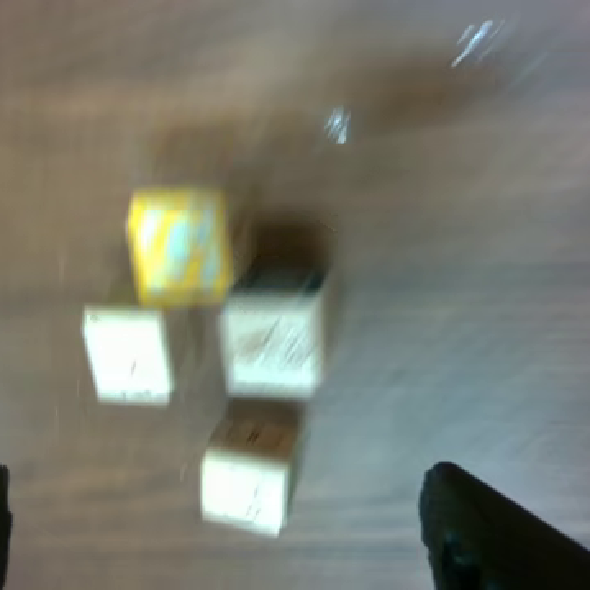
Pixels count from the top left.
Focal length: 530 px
* **lateral gap from the gripper to the yellow cube at 179,215:** left: 0.015 m
* **lens-to-lettered cube at 249,458 distance:** 0.193 m
* **the lettered cube at 249,458 lateral displacement relative to the gripper:** right: 0.007 m
